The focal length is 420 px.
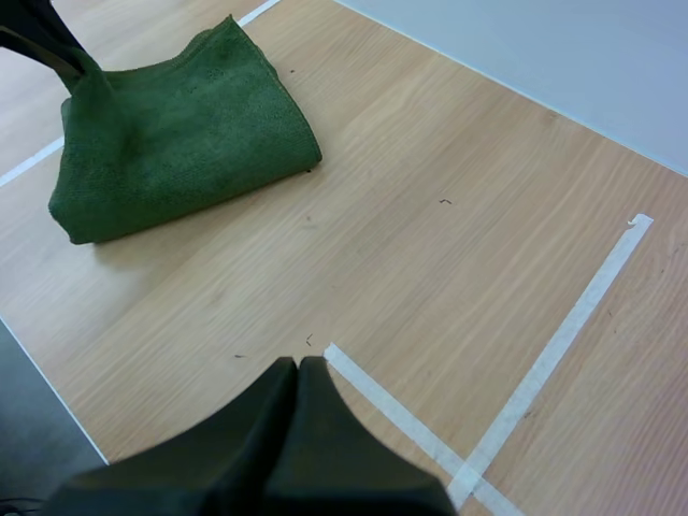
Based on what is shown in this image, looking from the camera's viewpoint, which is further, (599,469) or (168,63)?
(168,63)

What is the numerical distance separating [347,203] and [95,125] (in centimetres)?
20.3

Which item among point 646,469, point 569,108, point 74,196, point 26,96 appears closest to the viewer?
point 646,469

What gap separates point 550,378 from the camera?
0.271 meters

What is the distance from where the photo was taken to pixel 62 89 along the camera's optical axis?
16.66 inches

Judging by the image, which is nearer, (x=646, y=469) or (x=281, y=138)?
(x=646, y=469)

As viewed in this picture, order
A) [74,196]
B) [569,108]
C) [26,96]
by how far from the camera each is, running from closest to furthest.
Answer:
[74,196]
[569,108]
[26,96]

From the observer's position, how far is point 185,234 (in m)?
0.336

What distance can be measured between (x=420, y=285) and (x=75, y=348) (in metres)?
0.253

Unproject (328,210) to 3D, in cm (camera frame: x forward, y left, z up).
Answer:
(34.0, 1.6, 4.2)

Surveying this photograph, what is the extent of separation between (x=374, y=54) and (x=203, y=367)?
342 mm

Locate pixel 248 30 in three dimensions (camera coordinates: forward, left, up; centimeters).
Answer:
(45.3, 10.9, 25.4)

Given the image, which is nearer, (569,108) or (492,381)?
(492,381)

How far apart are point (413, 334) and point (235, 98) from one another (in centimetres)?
24.6

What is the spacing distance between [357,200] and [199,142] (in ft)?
0.452

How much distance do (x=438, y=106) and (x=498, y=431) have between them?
283mm

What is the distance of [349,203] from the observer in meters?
0.342

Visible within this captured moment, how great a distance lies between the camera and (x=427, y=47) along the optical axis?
0.427m

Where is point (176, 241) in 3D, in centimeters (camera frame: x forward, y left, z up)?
(33.3, 13.8, 1.6)

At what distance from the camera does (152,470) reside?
0.055 m

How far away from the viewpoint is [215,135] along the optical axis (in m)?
0.341

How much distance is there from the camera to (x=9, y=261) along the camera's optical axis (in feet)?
1.086

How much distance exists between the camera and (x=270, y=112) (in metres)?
0.342
